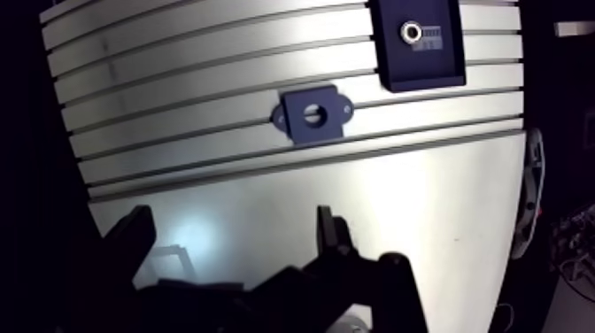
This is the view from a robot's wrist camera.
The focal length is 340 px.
How much distance separates the camera from the spot at pixel <264, 22>? Tell me briefly.

The spot at pixel <264, 22> is at a depth of 44.1 centimeters.

Give the depth of the spot at pixel <502, 269> relative to the camera. Tell me briefly.

The spot at pixel <502, 269> appears at a camera distance of 61.5 centimeters.

From this vantage point, how far off is the spot at pixel <265, 212>? Tell me briefly.

Measured from the camera, the spot at pixel <265, 212> is 54.1 centimeters away.

In terms of distance from the camera, does the spot at pixel <492, 259> exceed the spot at pixel <452, 40>?

yes

camera to the spot at pixel <133, 165> distance pls
Tell me briefly.

Along the camera's viewing axis, the spot at pixel <133, 165> is 51.5 centimeters out.

